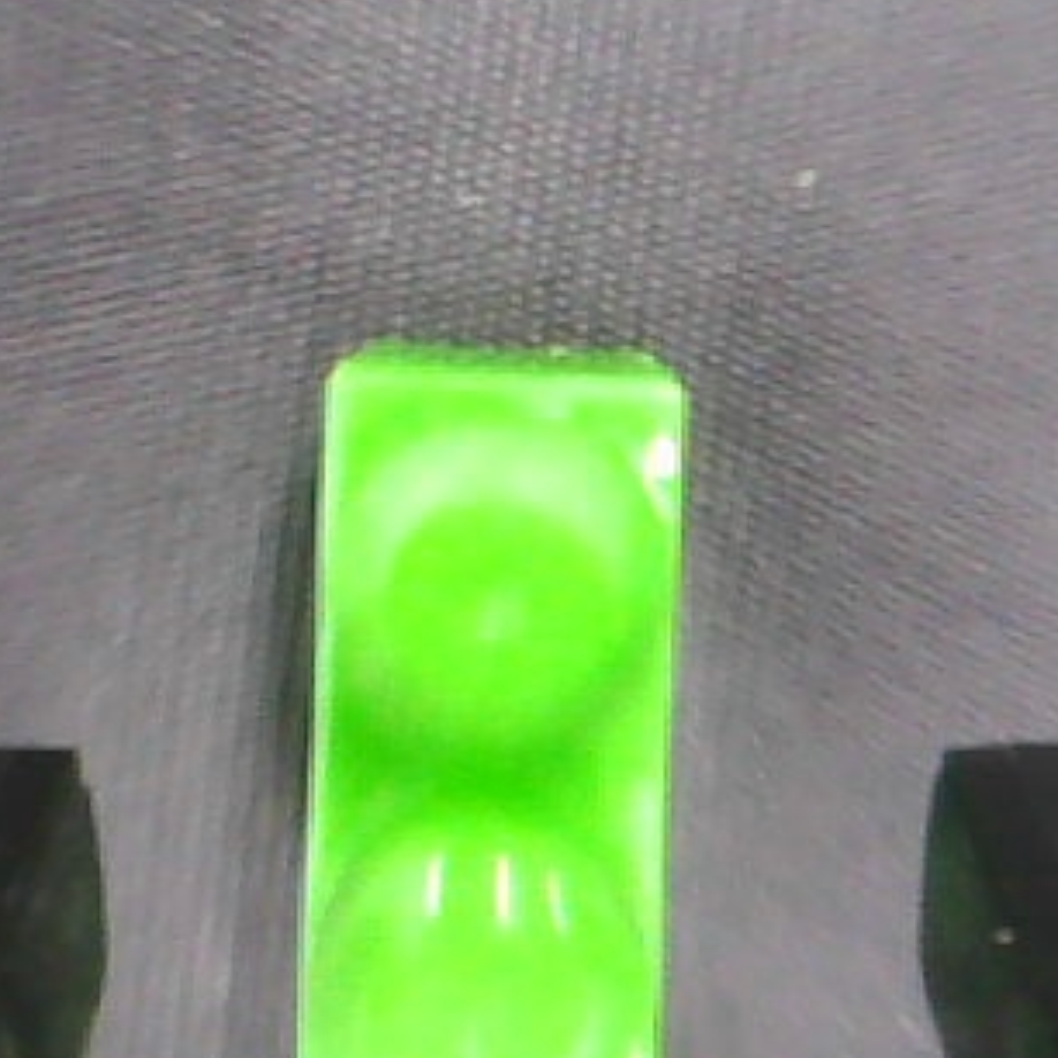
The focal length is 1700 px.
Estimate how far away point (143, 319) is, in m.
0.19
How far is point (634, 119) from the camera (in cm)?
18.3
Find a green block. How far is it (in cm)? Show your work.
Location: (506, 489)
Edges: (312, 763), (665, 777)
Apparent size = √((665 - 312)² + (777 - 763)²) = 353 px
Physical size ≈ 3.0 cm
Depth = focal length × physical size / apparent size = 1700 × 3.0 / 353 = 14.4 cm
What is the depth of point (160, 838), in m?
0.19
